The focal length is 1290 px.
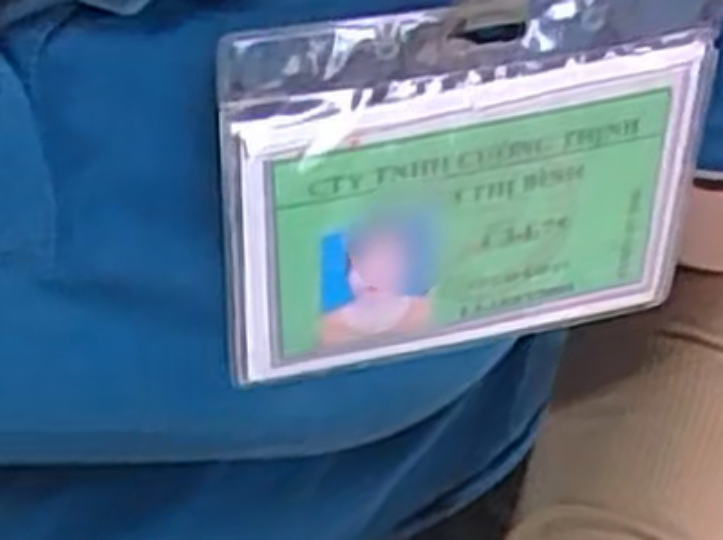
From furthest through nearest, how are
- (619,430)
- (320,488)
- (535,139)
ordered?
(320,488)
(619,430)
(535,139)

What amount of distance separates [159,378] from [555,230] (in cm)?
9.0

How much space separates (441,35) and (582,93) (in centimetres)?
3.5

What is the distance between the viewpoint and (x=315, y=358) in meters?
0.272

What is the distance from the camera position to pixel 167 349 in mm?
275

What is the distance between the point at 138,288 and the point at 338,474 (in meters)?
0.125

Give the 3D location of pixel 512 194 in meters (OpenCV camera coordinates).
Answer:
(0.031, -0.015, 0.262)

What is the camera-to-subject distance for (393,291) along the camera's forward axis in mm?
267

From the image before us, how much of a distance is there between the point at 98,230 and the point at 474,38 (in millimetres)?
86

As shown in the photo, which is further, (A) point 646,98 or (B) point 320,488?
(B) point 320,488

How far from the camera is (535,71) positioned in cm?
24.5

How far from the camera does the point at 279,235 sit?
0.822 ft

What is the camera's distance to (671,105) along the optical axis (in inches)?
10.34

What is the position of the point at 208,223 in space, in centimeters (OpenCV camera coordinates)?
(-3.1, -1.0, 26.4)

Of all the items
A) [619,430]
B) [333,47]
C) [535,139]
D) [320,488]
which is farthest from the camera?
[320,488]

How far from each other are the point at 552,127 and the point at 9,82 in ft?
0.342

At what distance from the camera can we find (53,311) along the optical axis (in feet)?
0.884

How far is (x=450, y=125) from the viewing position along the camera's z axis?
24.6 centimetres

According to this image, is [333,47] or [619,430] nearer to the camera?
[333,47]

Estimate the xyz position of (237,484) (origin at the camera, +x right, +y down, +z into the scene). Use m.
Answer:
(-0.034, 0.059, 0.358)

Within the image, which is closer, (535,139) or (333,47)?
(333,47)

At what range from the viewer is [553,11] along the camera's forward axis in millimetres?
239

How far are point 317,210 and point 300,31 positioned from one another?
0.037 meters
